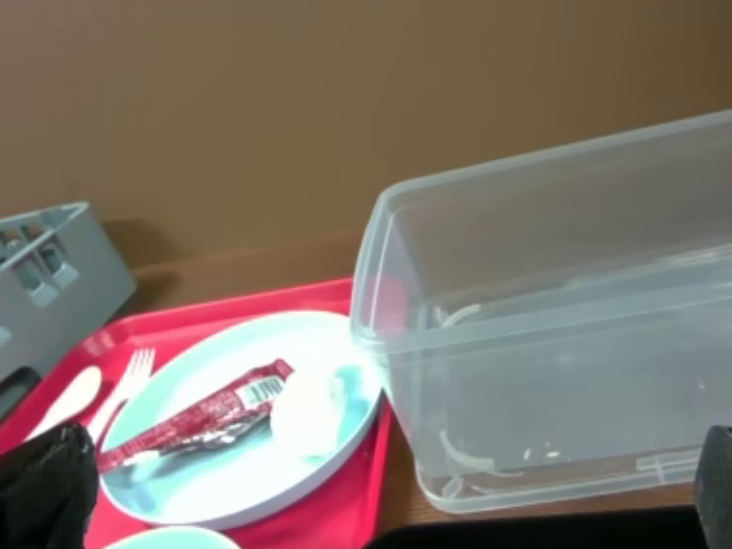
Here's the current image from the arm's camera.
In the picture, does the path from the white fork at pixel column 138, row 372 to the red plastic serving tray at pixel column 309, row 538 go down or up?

down

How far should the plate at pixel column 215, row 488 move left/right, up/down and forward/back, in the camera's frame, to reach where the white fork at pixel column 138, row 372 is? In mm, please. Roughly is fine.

left: 97; up: 35; forward: 129

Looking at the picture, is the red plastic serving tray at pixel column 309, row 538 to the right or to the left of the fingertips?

left

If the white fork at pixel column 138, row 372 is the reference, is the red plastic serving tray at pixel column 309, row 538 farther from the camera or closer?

closer

